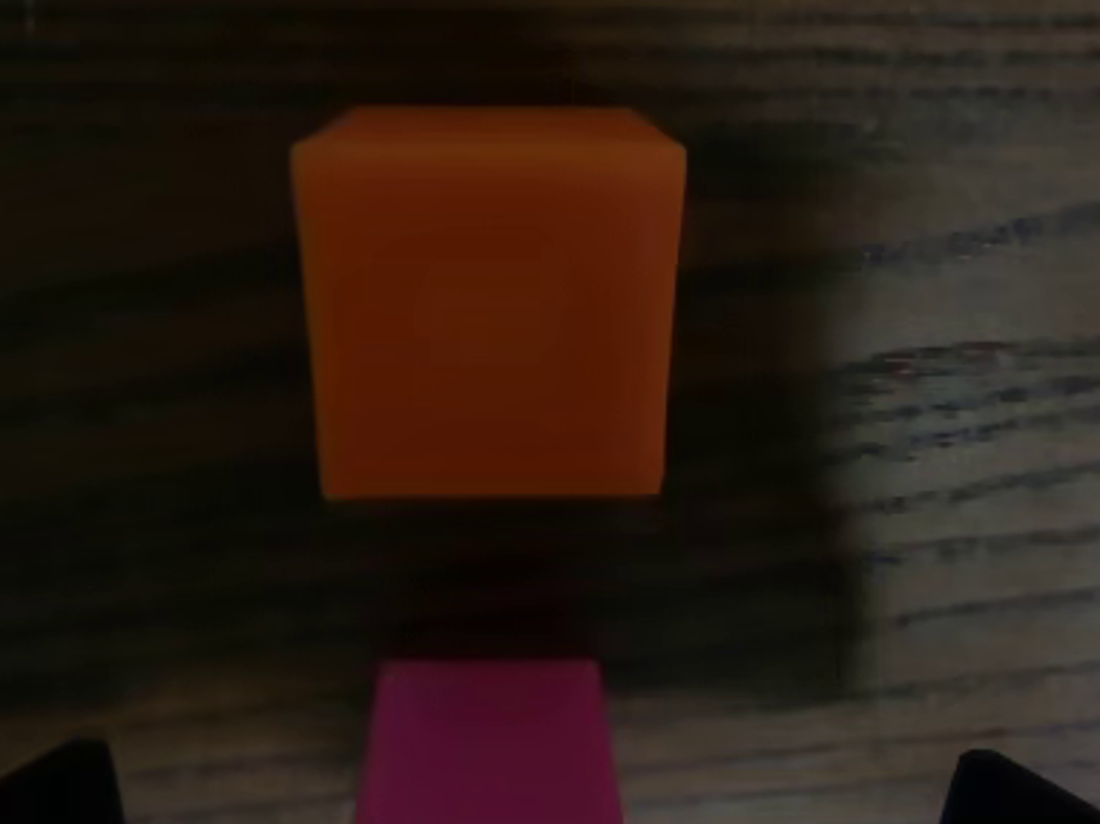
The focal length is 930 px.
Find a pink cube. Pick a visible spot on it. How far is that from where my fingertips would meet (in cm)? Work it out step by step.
Where the fingertips would meet: at (522, 806), depth ≈ 9.6 cm
Pink cube: at (492, 822), depth ≈ 8.5 cm
Forward = object depth − fingertip depth = 8.5 − 9.6 = -1.1 cm
Right of the fingertips ≈ -0.3 cm
Down from the fingertips ≈ -0.3 cm
Distance = √(forward² + right² + down²) = √((-1.1)² + (-0.3)² + (-0.3)²) = 1.2 cm
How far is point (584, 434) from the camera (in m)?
0.067
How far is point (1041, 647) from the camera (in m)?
0.110
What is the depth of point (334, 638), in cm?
10.6
